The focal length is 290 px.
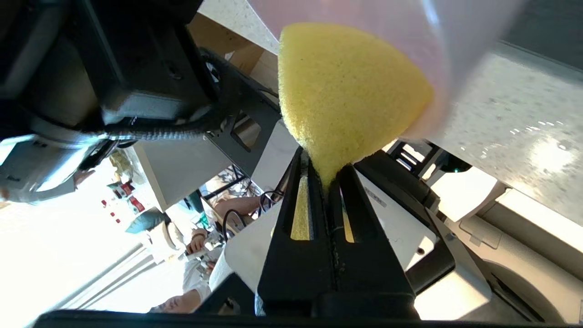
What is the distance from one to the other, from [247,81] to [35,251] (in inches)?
171.97

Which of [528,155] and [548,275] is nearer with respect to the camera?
[528,155]

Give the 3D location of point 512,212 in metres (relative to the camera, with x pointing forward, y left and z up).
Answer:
(1.172, -0.890, -0.199)

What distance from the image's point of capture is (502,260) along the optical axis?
1.106 m

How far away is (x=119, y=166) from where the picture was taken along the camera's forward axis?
1535 millimetres

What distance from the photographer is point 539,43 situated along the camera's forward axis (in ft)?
0.721

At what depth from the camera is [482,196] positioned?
95.9 centimetres

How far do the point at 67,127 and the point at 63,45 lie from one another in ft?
0.136

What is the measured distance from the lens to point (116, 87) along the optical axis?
0.110 m

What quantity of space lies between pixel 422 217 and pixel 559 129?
0.217 meters

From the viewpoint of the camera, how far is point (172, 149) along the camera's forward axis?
163.0 cm

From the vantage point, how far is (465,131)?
0.261 metres

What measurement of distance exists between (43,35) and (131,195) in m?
1.784

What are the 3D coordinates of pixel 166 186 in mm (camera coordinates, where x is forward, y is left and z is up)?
(1623, 694, -126)

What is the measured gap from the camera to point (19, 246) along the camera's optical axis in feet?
10.887

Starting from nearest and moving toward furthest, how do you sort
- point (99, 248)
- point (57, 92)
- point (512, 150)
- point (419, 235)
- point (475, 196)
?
point (57, 92), point (512, 150), point (419, 235), point (475, 196), point (99, 248)

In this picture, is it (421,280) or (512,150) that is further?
(421,280)

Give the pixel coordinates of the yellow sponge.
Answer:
[345,90]
